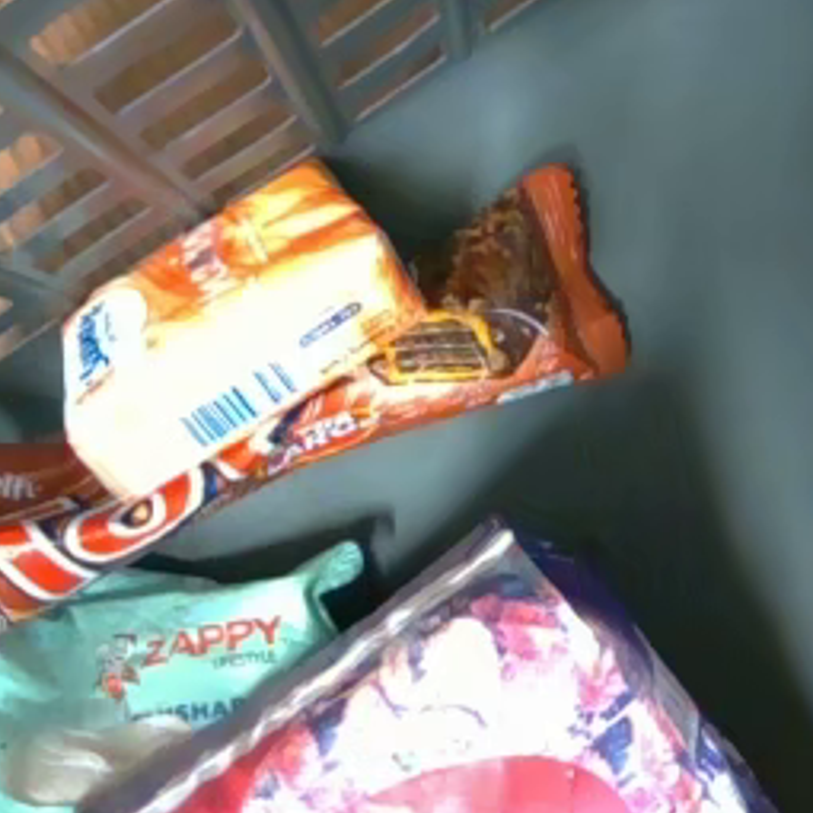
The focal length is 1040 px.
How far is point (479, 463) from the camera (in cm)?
25.6
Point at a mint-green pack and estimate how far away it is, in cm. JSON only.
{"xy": [132, 667], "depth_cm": 23.3}
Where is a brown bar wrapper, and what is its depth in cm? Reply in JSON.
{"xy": [20, 527], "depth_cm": 21.9}
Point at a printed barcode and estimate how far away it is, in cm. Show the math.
Location: (231, 412)
Endpoints: (193, 435), (287, 375)
Size in the image = sqrt((287 - 193)^2 + (435 - 375)^2) = 112 px
Actual size: about 2.3 cm
Distance from the camera = focal length * actual size / size in the image = 1040 * 2.3 / 112 = 21.4 cm
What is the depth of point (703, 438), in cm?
25.3
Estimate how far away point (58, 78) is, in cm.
15.2
